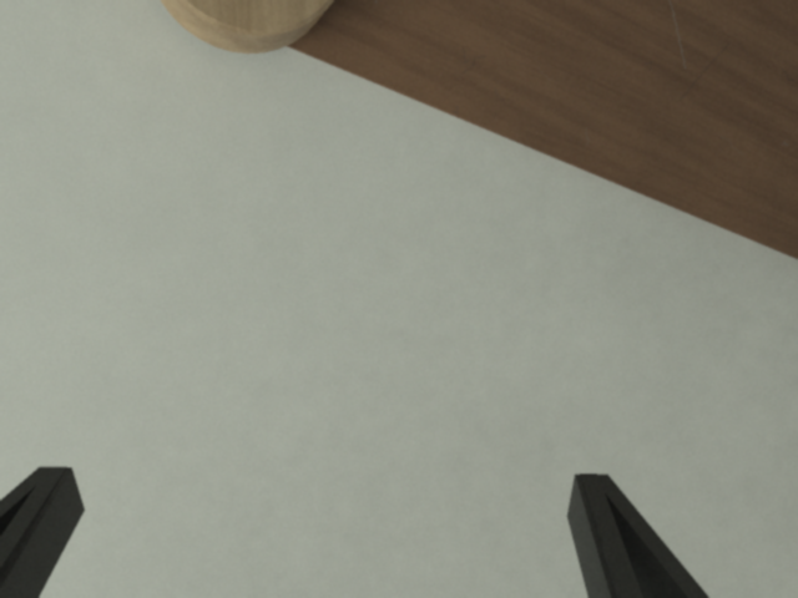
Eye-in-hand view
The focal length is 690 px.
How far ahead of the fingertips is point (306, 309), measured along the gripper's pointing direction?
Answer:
123 millimeters
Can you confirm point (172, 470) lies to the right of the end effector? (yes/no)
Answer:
No
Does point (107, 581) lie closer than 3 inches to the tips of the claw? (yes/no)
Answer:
No
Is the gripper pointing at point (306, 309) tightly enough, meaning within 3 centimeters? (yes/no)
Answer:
No
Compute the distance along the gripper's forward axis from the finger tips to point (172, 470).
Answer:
93 millimeters
